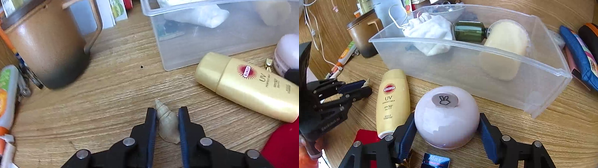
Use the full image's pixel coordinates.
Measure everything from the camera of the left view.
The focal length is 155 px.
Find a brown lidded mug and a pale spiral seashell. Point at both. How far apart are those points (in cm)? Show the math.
Brown lidded mug: pixel (50, 42), depth ≈ 12.4 cm
Pale spiral seashell: pixel (167, 123), depth ≈ 11.6 cm
Offset in the image plane ≈ 14.1 cm
Depth offset = 12.4 - 11.6 = 0.8 cm
Distance = √(offset in the image plane² + depth offset²) = √(14.1² + 0.8²) = 14.1 cm
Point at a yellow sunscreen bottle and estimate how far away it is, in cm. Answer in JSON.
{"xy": [249, 86], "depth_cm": 11.2}
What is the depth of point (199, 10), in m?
0.11
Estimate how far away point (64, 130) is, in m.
0.13
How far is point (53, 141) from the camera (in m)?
0.12
